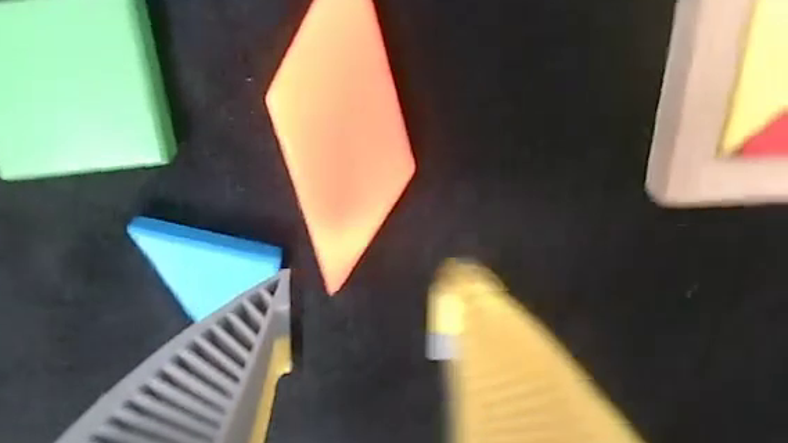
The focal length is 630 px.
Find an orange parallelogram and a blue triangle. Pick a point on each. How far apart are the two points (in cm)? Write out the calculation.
Orange parallelogram: at (342, 112), depth ≈ 12.5 cm
Blue triangle: at (200, 262), depth ≈ 13.8 cm
Difference across the image ≈ 4.4 cm
Depth difference = 13.8 - 12.5 = 1.3 cm
Total distance = √(difference across the image² + depth difference²) = √(4.4² + 1.3²) = 4.6 cm
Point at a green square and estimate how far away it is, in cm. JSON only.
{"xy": [65, 78], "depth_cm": 11.9}
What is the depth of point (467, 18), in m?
0.125
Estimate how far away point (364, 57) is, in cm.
12.1
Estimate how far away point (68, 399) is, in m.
0.163
